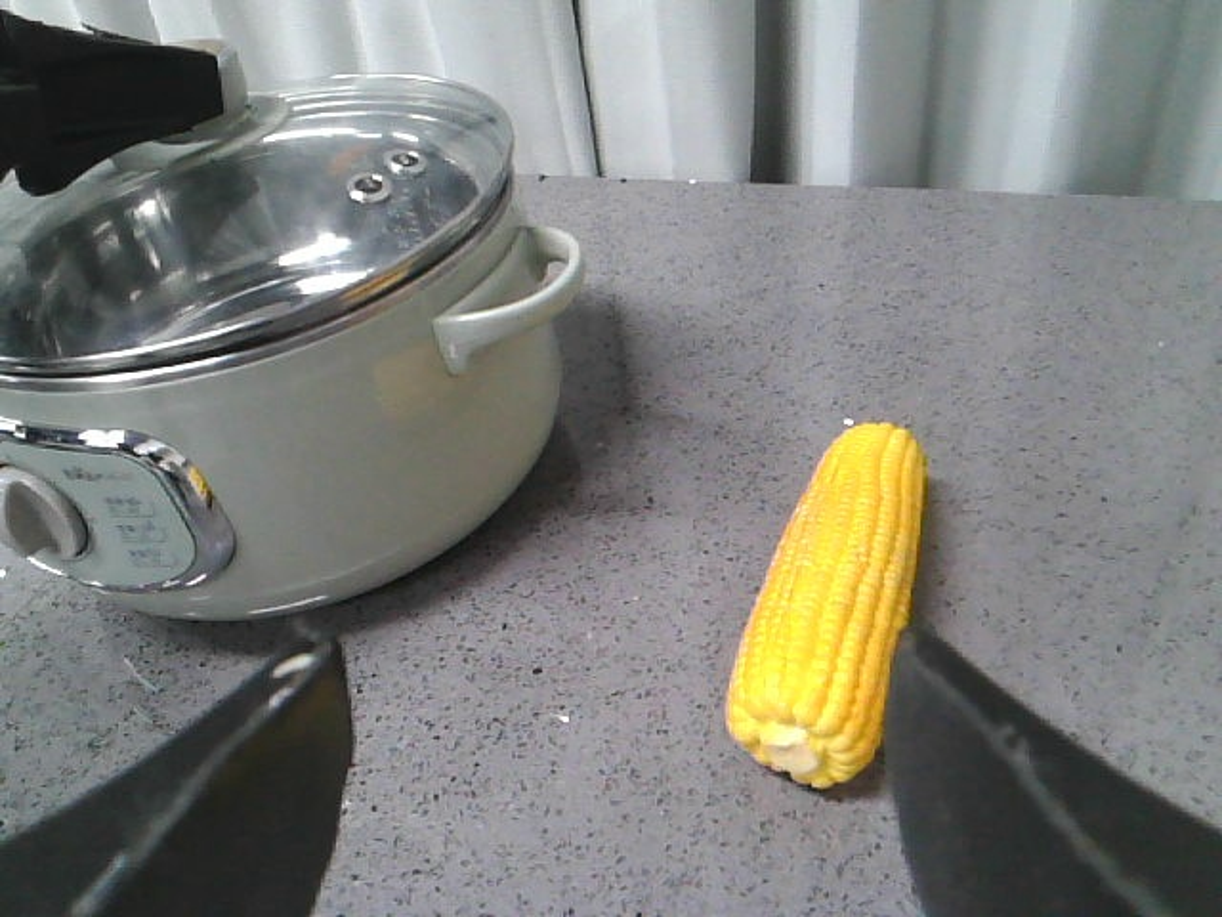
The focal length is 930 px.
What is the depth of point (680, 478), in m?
0.43
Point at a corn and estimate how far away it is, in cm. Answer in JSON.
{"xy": [829, 616], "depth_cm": 30.4}
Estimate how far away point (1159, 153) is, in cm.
60.4
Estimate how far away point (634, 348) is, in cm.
51.8
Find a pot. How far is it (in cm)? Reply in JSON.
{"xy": [281, 358], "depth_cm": 30.6}
